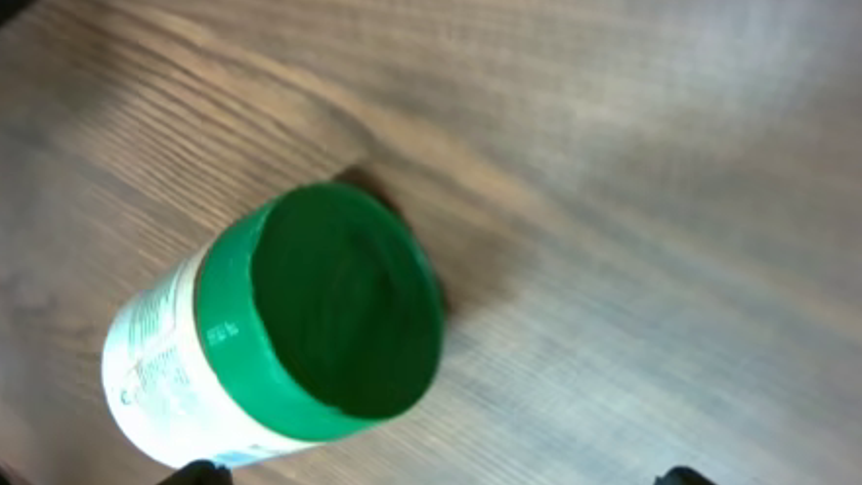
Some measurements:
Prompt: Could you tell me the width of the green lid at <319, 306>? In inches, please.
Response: Looks like 2.7 in.

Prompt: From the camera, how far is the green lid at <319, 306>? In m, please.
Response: Close to 0.160 m.

